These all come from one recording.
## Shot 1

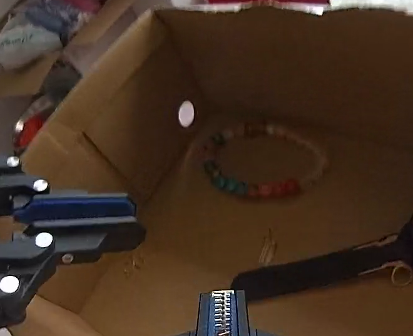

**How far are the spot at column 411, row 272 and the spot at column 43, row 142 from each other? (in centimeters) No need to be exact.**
23 cm

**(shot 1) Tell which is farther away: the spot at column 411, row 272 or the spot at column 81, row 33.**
the spot at column 81, row 33

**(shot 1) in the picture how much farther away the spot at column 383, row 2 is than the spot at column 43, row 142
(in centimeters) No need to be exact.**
89 cm

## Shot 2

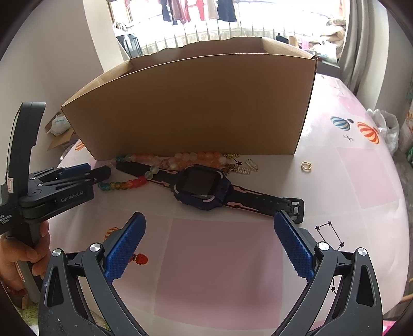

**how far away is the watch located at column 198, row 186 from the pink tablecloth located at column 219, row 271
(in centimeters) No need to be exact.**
8 cm

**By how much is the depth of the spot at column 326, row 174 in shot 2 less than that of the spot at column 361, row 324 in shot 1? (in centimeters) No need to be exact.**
4 cm

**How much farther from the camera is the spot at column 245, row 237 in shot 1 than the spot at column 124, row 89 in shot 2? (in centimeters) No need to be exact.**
13 cm

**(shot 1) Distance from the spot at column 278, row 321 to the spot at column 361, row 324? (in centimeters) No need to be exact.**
5 cm

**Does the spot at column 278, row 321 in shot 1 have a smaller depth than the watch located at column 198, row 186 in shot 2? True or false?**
false

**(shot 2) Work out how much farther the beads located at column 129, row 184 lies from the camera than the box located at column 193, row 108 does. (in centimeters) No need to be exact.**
3 cm

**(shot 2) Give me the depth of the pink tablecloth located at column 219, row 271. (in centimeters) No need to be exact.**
10 cm

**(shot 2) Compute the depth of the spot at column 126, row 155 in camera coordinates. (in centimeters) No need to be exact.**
20 cm

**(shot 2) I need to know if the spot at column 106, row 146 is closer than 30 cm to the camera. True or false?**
true

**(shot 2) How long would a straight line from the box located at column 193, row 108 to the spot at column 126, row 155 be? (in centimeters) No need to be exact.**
12 cm

